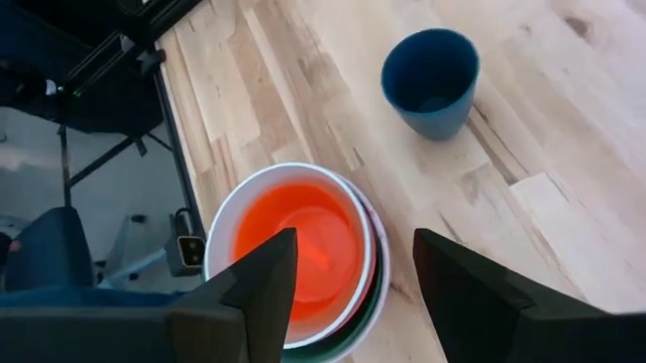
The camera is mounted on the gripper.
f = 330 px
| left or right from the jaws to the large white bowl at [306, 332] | Left |
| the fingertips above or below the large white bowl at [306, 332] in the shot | Above |
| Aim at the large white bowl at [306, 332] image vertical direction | Down |
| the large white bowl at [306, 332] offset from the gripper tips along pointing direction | 10.1 cm |
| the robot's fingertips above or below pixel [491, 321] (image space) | Above |
